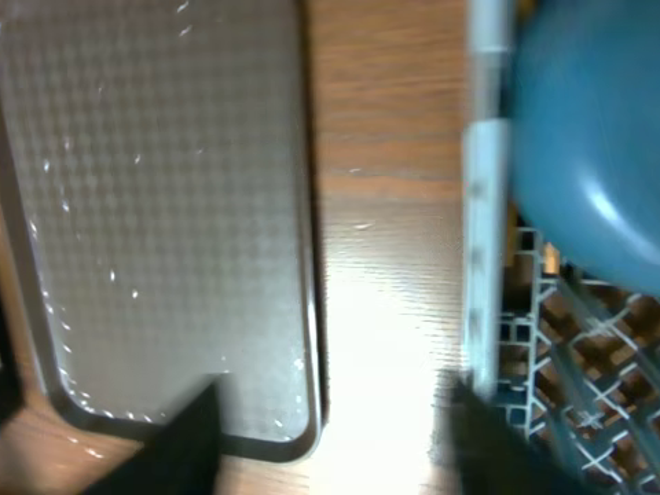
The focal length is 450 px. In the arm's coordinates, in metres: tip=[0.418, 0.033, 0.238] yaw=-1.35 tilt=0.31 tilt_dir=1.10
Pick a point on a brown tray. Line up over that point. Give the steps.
Brown tray: at (140, 94)
Where the gripper would land: (410, 218)
Error right in the image ≈ -0.216 m
Error up in the image ≈ 0.093 m
Image right, in the arm's axes = (cos(yaw), sin(yaw)) = (cos(-1.35), sin(-1.35)) = (0.219, -0.976)
Image up, in the arm's axes = (-sin(yaw), cos(yaw)) = (0.976, 0.219)
Move = error right · image right + error up · image up = -0.216 · (0.219, -0.976) + 0.093 · (0.976, 0.219) = (0.043, 0.231) m
Goal = tip + move = (0.418, 0.033) + (0.043, 0.231) = (0.461, 0.264) m
Distance to move = √(0.043² + 0.231²) = 0.235 m
Lined up before moving (within 0.02 m)? 0.235 ≥ 0.02, so no
